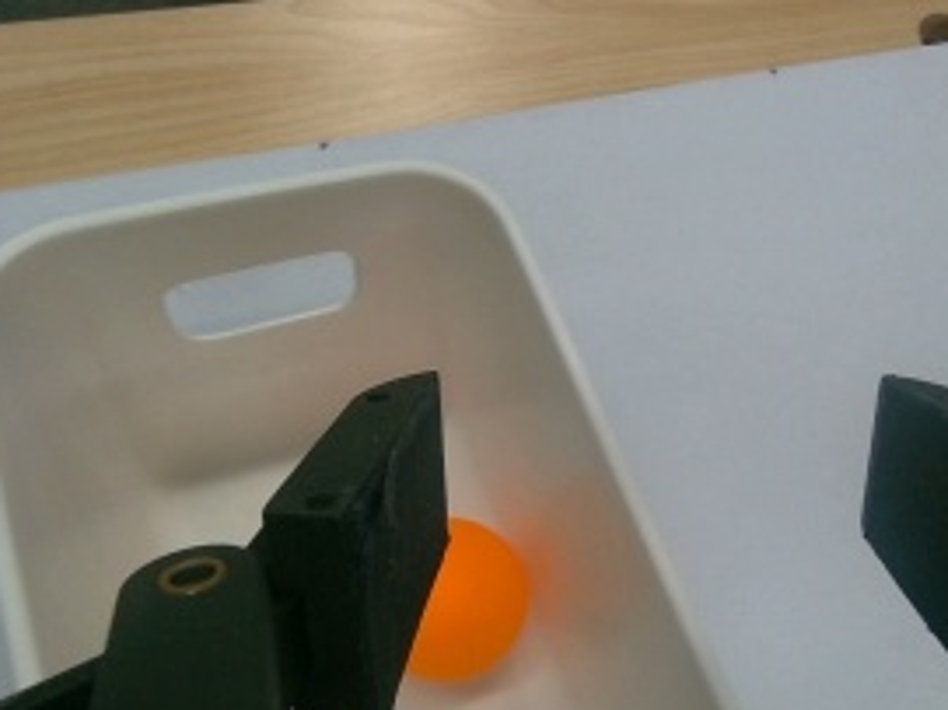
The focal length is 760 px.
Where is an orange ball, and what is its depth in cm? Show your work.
Pixel: (474, 592)
Endpoints: (456, 683), (499, 535)
Size in pixels = sqrt((499 - 456)^2 + (683 - 535)^2) = 154 px
True size: about 4.0 cm
Depth = focal length * true size / size in pixels = 760 * 4.0 / 154 = 19.7 cm
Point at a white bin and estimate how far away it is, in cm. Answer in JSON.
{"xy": [561, 358], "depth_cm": 14.5}
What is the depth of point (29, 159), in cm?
27.3
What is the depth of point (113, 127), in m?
0.286
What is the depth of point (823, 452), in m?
0.265
